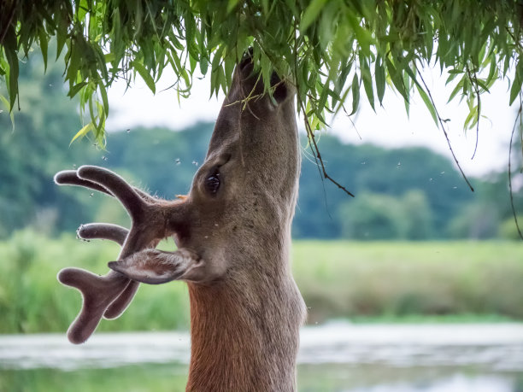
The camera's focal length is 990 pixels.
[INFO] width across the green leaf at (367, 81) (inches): 0.6
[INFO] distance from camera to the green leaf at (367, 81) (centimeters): 158.2
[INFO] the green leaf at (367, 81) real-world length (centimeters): 9.2
